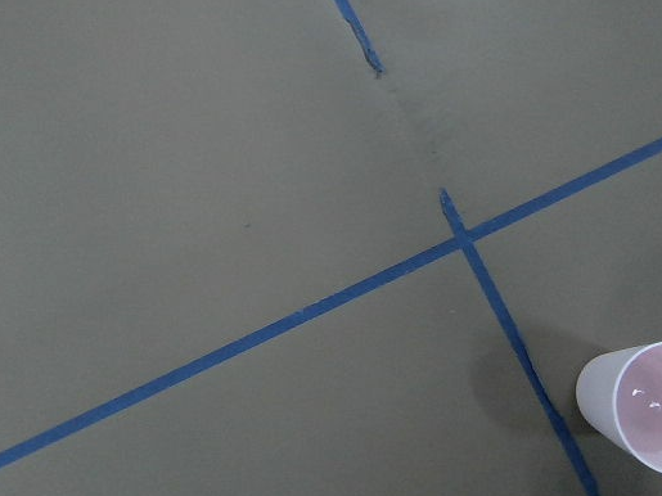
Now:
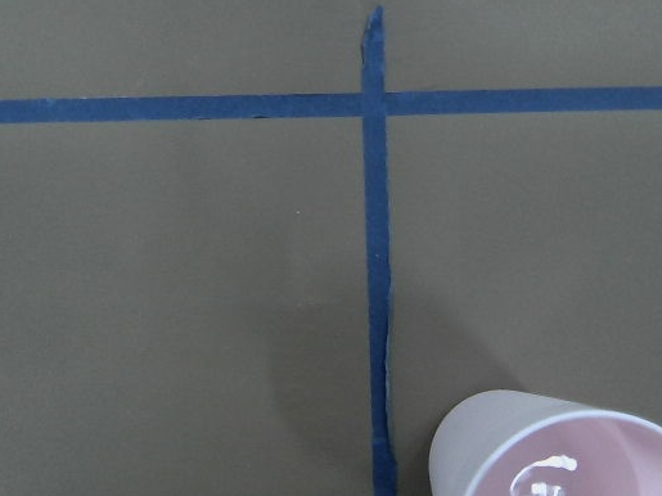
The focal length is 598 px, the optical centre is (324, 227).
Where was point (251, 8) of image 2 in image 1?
[379, 218]
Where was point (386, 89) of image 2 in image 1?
[466, 229]
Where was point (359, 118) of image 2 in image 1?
[459, 250]
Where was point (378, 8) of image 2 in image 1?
[442, 189]
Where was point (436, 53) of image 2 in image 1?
[482, 199]
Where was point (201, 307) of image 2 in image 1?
[427, 382]
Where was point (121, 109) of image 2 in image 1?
[339, 298]
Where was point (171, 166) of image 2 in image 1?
[378, 316]
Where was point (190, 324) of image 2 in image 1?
[426, 393]
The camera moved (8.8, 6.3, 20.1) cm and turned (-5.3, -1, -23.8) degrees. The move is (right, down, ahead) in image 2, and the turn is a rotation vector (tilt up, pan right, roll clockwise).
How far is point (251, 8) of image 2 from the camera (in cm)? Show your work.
In image 1: (379, 218)
Lens distortion: small
Without the rotation = (379, 218) rotated by (5.3, 1, 23.8) degrees = (400, 189)
Disparity in y = 189 − 8 = 181 px
Pixels from centre = 189 − 227 = -38 px
Depth = (focal length × move down − pixels from centre × move ahead) / disparity = (598 × 6.3 − (-38) × 20.1) / 181 = (3767.4 − (-763.8)) / 181 = 4531.2 / 181 = 25.0 cm
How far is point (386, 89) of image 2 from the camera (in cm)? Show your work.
In image 1: (466, 229)
Lens distortion: small
Without the rotation = (466, 229) rotated by (5.3, 1, 23.8) degrees = (475, 235)
Disparity in y = 235 − 89 = 146 px
Pixels from centre = 235 − 227 = 8 px
Depth = (focal length × move down − pixels from centre × move ahead) / disparity = (598 × 6.3 − 8 × 20.1) / 146 = (3767.4 − 160.8) / 146 = 3606.6 / 146 = 24.7 cm
